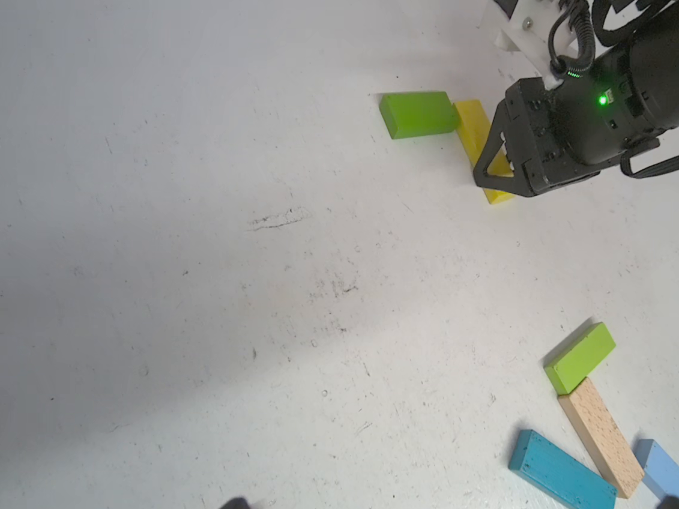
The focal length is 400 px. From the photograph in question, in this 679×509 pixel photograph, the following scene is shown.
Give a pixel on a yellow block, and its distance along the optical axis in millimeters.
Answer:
(473, 127), 343 millimeters

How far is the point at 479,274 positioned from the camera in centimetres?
31.1

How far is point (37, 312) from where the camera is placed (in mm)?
240

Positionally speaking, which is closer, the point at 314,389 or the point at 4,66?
the point at 314,389

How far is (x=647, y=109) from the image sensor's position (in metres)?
0.195

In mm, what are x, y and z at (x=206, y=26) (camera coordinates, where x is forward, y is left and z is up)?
(326, 88, 151)

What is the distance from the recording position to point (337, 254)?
288mm

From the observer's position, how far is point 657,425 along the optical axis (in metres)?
0.305

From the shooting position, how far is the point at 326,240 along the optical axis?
0.289m

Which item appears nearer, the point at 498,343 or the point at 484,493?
the point at 484,493

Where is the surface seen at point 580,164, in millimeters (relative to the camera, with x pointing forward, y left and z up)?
(247, -163, 58)

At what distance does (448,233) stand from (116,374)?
0.747 ft

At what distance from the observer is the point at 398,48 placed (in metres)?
0.372

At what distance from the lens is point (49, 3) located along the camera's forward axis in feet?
0.991

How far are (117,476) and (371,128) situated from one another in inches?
10.34

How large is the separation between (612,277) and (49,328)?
0.422m

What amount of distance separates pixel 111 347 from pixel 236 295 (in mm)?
64

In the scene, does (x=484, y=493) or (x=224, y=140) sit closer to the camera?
(x=484, y=493)
